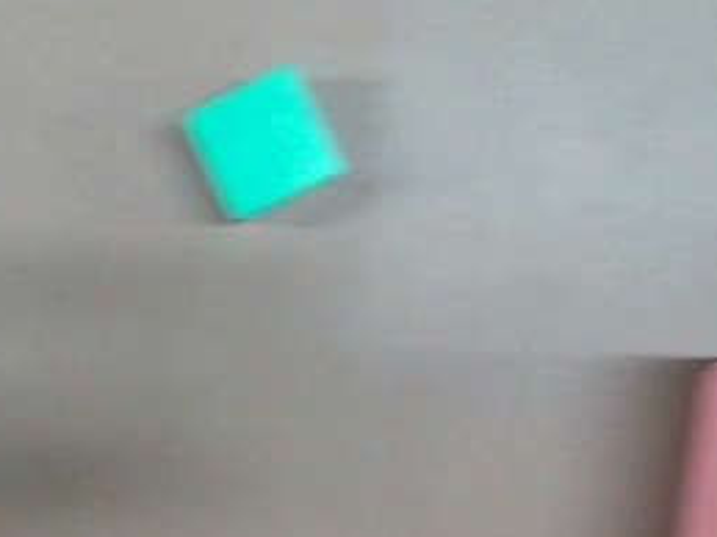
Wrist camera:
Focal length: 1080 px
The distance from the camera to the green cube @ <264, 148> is 442 millimeters.
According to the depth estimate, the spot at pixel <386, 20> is 493 millimeters from the camera.
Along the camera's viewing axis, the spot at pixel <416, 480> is 506 millimeters out.
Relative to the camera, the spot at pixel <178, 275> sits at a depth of 497 millimeters.
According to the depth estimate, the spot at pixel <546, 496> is 509 millimeters from the camera.
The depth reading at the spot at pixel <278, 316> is 500 millimeters.
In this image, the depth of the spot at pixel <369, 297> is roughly 500 millimeters.
